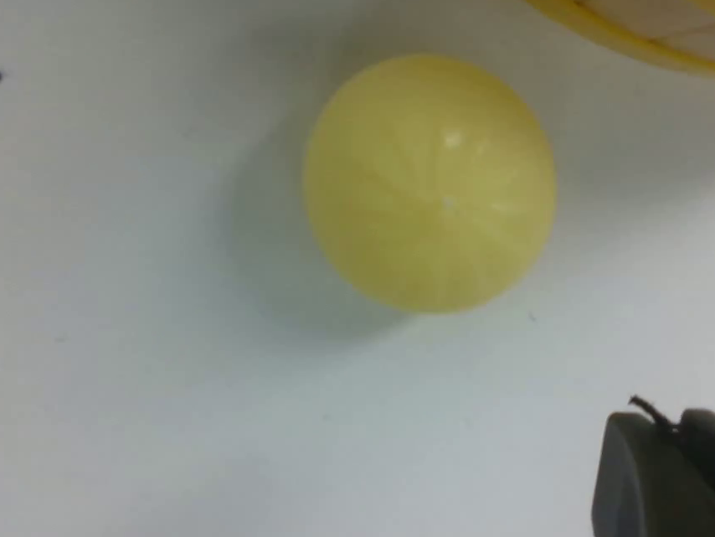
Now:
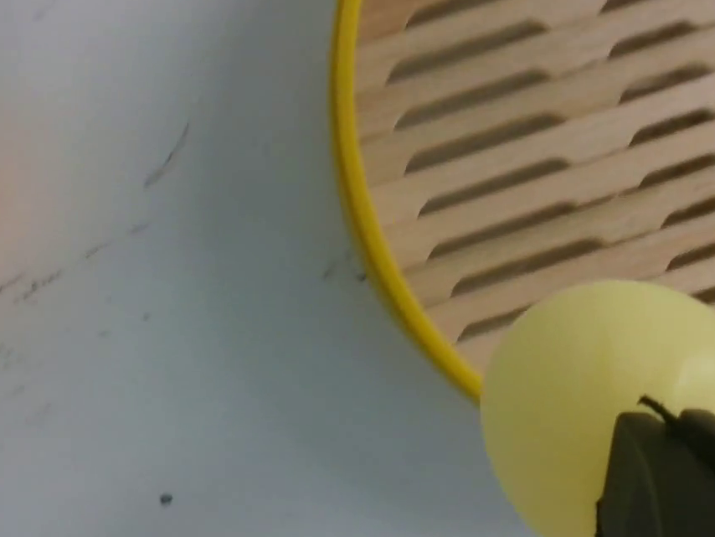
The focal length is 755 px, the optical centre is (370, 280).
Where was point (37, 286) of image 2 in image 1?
out of view
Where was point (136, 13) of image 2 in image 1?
out of view
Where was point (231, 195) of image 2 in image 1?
out of view
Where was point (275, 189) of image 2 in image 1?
out of view
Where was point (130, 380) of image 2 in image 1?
out of view
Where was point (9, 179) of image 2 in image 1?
out of view
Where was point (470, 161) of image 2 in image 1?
out of view
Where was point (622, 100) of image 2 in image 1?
out of view
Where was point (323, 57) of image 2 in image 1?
out of view
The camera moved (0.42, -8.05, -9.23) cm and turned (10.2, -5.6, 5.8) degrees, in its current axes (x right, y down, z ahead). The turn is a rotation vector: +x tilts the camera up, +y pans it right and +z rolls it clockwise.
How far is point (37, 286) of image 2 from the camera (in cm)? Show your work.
In image 1: out of view, so can't triangulate
Depth ≈ 27.1 cm
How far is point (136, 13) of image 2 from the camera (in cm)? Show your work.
In image 1: out of view, so can't triangulate
Depth ≈ 26.9 cm
